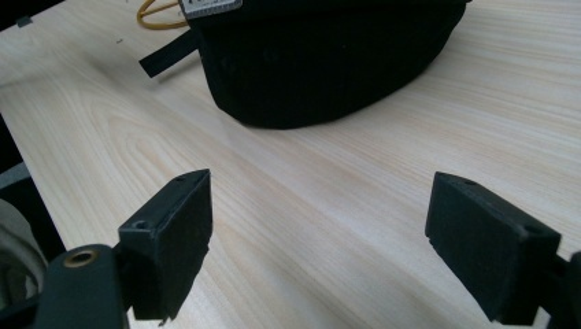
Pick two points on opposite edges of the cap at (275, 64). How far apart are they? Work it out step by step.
Physical size ≈ 22.4 cm
Edge pixels: (140, 64), (429, 64)
Apparent size = 429 - 140 = 289 px
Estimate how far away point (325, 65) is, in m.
0.16
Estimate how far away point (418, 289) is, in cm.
11.5
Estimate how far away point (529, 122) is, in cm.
15.2
